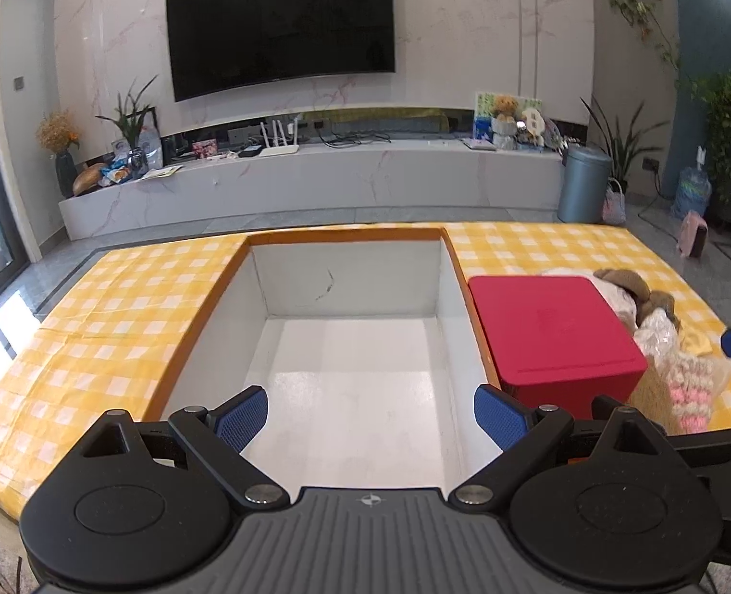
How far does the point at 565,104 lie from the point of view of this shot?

Roughly 160.5 centimetres from the viewpoint.

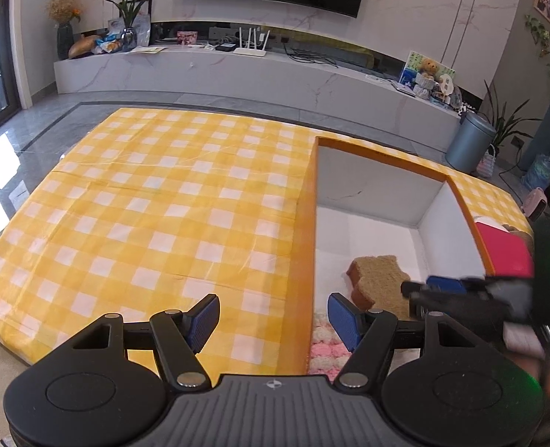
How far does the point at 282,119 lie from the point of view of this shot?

Roughly 152.7 centimetres from the viewpoint.

